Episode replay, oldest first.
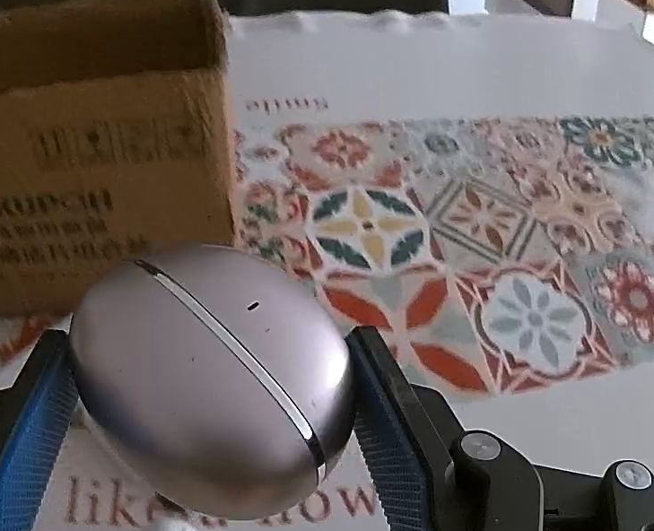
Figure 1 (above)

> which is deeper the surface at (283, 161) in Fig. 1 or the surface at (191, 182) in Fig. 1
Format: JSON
{"answer": "surface at (283, 161) in Fig. 1"}
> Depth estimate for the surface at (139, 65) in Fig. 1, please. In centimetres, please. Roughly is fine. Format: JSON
{"answer_cm": 36}
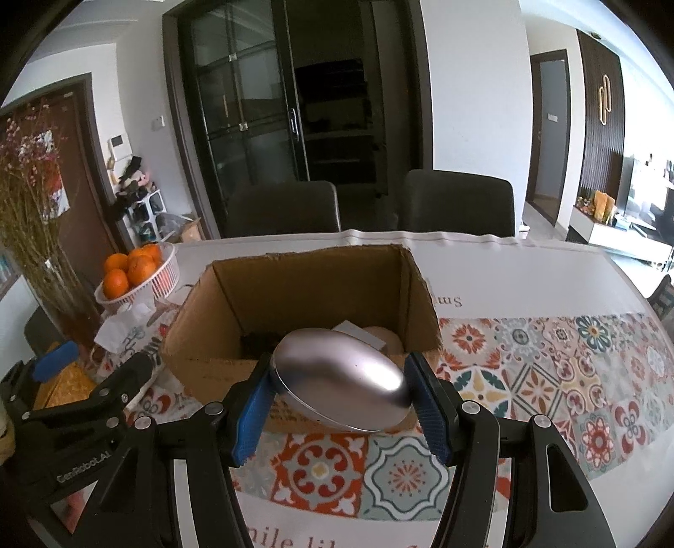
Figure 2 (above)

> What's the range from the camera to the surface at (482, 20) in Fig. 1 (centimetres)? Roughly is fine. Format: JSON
{"answer_cm": 72}
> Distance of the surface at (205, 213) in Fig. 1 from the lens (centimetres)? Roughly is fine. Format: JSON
{"answer_cm": 28}
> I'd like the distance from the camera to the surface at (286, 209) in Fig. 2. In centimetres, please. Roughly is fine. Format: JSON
{"answer_cm": 70}
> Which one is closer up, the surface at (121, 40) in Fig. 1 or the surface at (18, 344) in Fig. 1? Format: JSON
{"answer": "surface at (18, 344) in Fig. 1"}
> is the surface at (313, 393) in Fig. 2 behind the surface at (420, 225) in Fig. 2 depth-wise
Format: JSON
{"answer": false}
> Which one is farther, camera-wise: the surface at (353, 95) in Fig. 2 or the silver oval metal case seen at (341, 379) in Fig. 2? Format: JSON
{"answer": "surface at (353, 95) in Fig. 2"}
